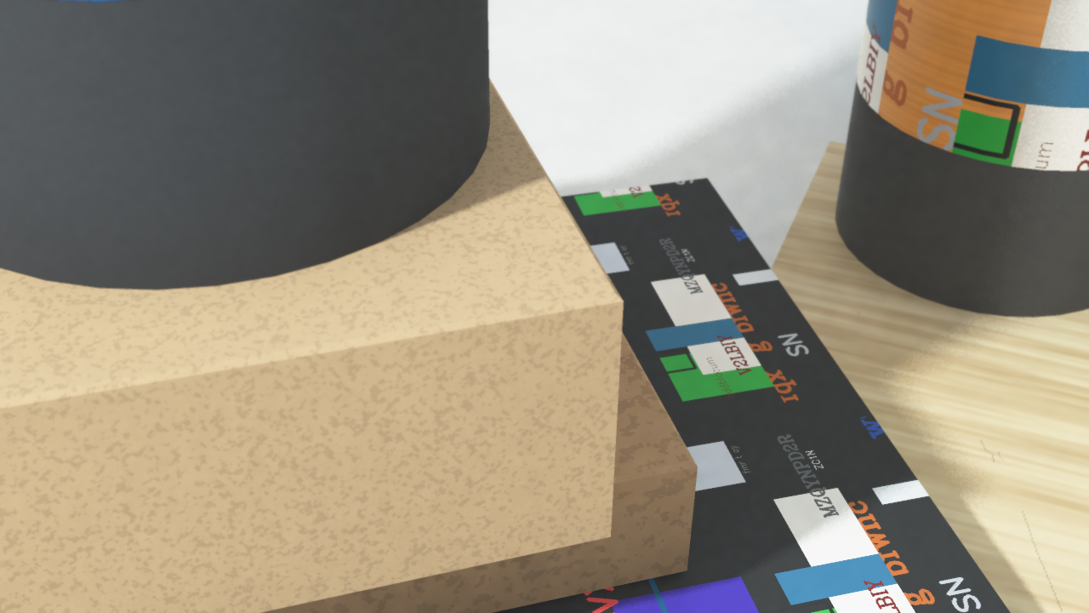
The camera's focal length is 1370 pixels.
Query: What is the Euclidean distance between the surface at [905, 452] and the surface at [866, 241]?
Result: Roughly 7.0 cm in a straight line.
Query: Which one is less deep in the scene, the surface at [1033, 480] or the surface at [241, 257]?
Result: Looks like the surface at [241, 257].
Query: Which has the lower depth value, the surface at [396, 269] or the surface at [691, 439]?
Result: That would be the surface at [396, 269].
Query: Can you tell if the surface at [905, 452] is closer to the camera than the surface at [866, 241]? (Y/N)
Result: Y
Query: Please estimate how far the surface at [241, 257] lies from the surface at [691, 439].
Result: About 11.2 cm.
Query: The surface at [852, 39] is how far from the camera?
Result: 45.2 cm from the camera.
